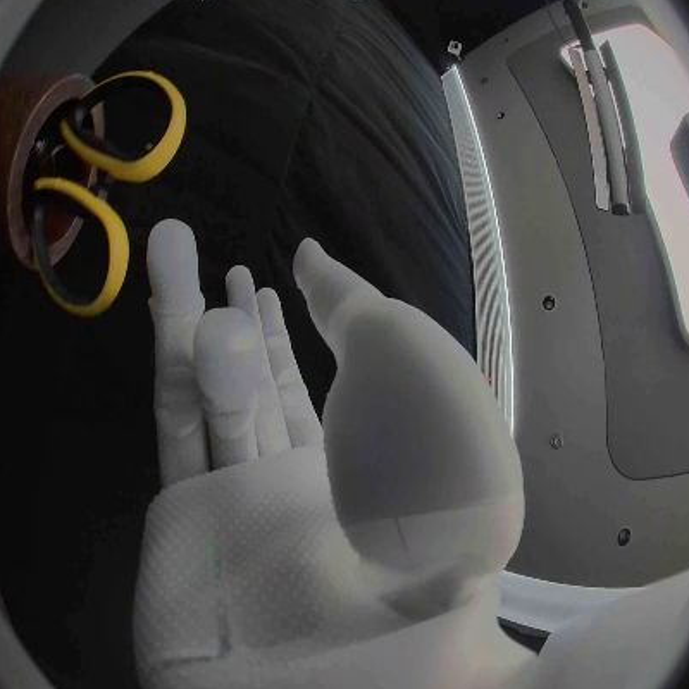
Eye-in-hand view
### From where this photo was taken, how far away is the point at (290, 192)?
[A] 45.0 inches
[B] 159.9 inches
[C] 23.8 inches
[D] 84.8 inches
[C]

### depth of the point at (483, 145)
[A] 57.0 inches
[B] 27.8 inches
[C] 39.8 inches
[A]

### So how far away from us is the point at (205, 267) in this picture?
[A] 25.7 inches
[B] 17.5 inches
[B]

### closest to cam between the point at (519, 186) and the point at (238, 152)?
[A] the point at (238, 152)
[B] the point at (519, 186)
[A]

